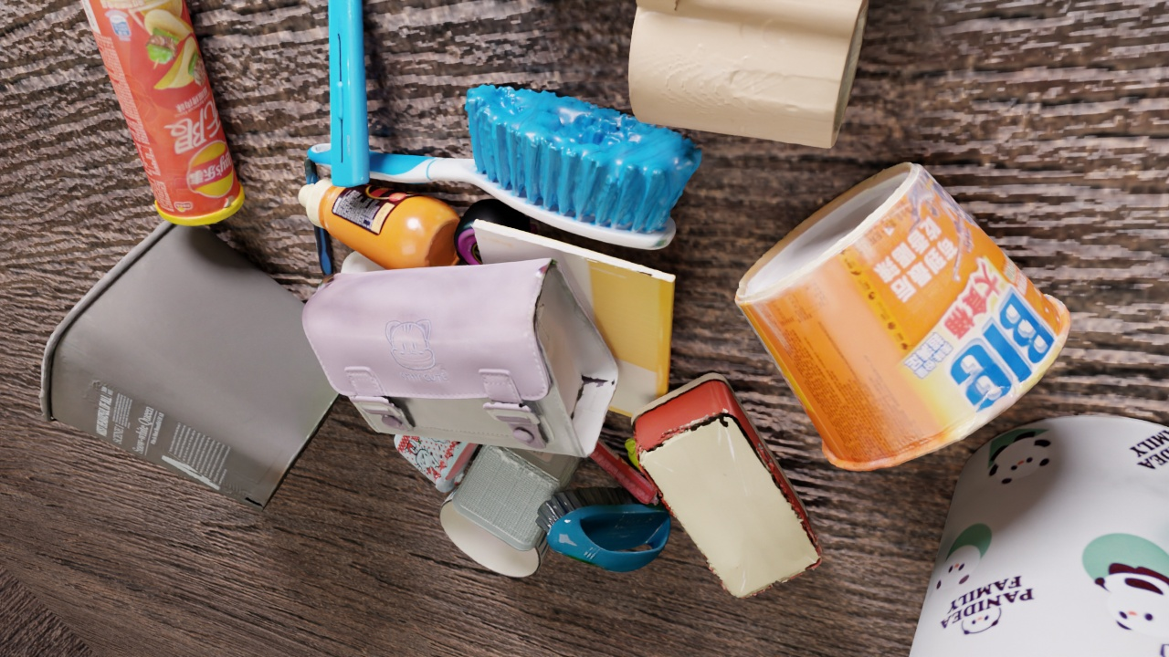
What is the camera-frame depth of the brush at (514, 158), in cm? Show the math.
Opposite edges: (370, 153), (668, 235)
Actual size across the view ~ 21.3 cm
Size in the image = sqrt((668 - 370)**2 + (235 - 153)**2) = 309 px
Focal length ~ 840 px
Depth = focal length * actual size / size in the image = 840 * 21.3 / 309 = 57.9 cm
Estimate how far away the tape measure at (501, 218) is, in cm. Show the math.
Opposite edges: (461, 262), (530, 218)
Actual size across the view ~ 6.1 cm
Size in the image = sqrt((530 - 461)**2 + (262 - 218)**2) = 82 px
Depth = focal length * actual size / size in the image = 840 * 6.1 / 82 = 62.5 cm
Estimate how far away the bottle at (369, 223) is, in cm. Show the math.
Opposite edges: (298, 200), (458, 225)
Actual size across the view ~ 12.7 cm
Size in the image = sqrt((458 - 298)**2 + (225 - 200)**2) = 162 px
Depth = focal length * actual size / size in the image = 840 * 12.7 / 162 = 65.9 cm
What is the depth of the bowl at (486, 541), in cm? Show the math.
Opposite edges: (439, 513), (537, 569)
Actual size across the view ~ 11.5 cm
Size in the image = sqrt((537 - 439)**2 + (569 - 513)**2) = 113 px
Depth = focal length * actual size / size in the image = 840 * 11.5 / 113 = 85.5 cm
